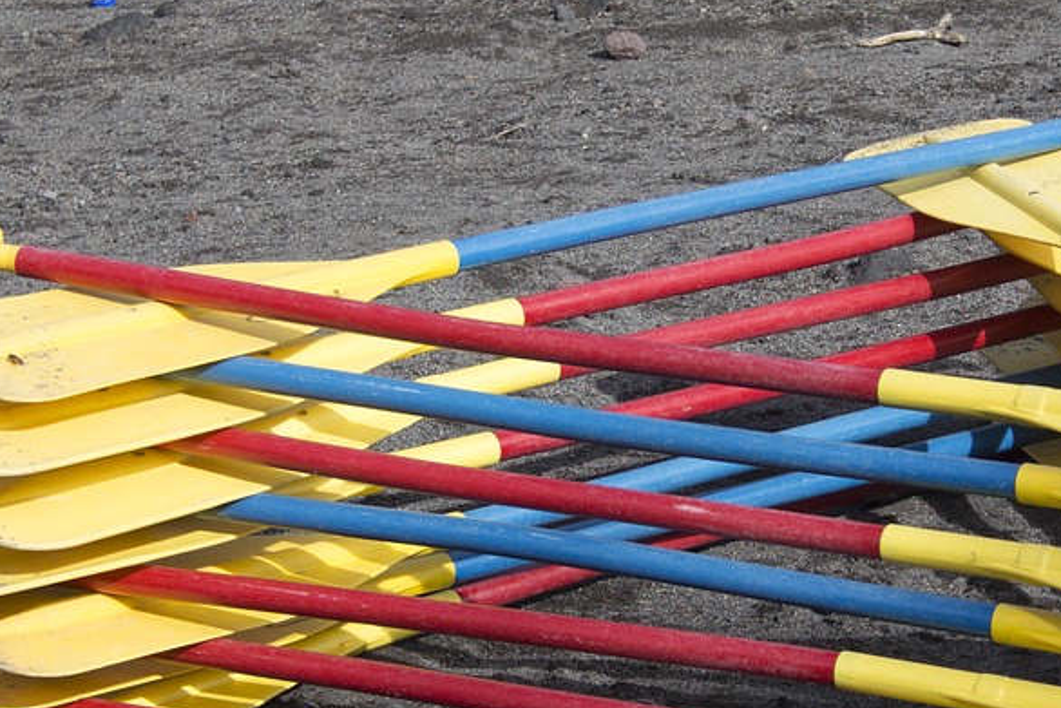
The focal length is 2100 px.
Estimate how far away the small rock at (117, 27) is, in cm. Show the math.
Edge pixels: (84, 43), (148, 13)
Physical span: about 22.4 cm
Span in the image = sqrt((148 - 84)^2 + (43 - 13)^2) = 71 px
Distance = focal length * physical span / span in the image = 2100 * 22.4 / 71 = 662.5 cm
